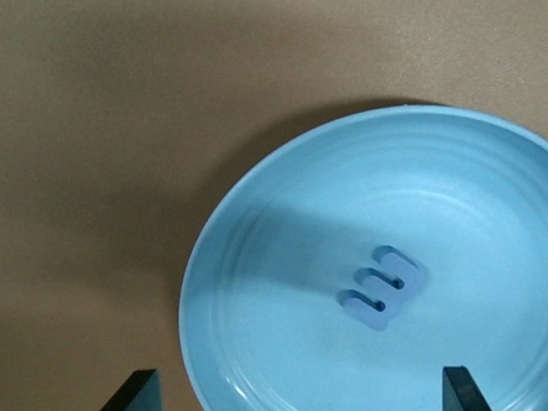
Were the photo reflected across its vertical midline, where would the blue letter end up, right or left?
Left

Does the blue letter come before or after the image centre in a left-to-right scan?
After

